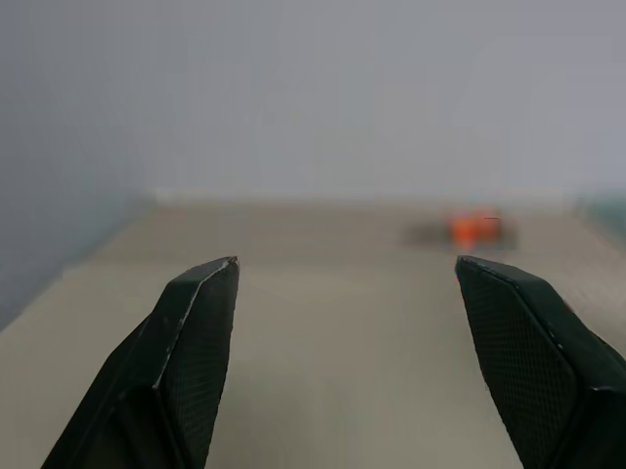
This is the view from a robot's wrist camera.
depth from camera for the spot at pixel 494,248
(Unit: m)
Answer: Somewhere near 0.487 m.
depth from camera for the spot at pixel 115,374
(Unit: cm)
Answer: It's 5.9 cm away.
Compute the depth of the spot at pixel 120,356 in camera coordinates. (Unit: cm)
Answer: Close to 6.3 cm.
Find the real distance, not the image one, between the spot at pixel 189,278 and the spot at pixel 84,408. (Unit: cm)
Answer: Looks like 2.8 cm.
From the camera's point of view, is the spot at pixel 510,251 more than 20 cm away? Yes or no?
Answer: yes
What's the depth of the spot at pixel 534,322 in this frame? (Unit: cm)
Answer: It's 6.7 cm away.
